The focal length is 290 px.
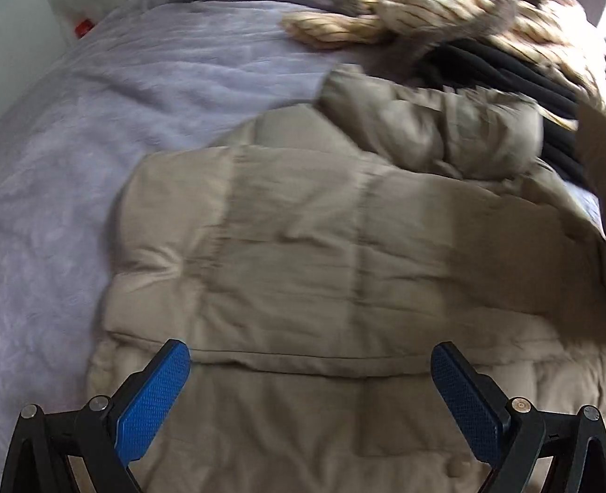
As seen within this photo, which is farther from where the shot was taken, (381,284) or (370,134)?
(370,134)

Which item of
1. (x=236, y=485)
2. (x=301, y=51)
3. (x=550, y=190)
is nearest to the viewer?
(x=236, y=485)

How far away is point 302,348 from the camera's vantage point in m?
0.165

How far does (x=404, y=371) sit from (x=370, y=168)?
152 mm

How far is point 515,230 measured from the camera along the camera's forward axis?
18.6 centimetres

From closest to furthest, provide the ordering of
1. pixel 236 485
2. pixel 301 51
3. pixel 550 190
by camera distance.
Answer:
1. pixel 236 485
2. pixel 550 190
3. pixel 301 51

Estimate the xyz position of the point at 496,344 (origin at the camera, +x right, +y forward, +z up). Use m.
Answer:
(0.131, 0.153, -0.065)

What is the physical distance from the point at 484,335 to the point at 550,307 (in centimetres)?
8.0

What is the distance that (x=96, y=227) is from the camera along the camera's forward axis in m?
0.248

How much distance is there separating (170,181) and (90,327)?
0.497ft

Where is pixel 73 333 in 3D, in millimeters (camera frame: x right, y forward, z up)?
(-215, 194, -78)

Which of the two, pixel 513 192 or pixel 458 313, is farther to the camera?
pixel 513 192

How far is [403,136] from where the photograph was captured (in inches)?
9.03

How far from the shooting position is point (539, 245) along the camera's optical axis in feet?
0.580

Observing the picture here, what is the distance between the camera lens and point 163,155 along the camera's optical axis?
223mm

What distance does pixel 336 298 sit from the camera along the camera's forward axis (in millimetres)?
173

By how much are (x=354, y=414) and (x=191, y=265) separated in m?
0.143

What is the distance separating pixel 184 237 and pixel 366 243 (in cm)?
12.6

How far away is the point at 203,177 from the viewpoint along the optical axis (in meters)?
0.211

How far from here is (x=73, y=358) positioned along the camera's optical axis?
183 millimetres

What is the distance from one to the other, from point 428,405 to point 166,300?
183mm

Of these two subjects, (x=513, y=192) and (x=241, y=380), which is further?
(x=513, y=192)

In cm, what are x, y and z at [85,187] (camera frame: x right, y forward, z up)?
(-26.7, 27.2, 7.6)
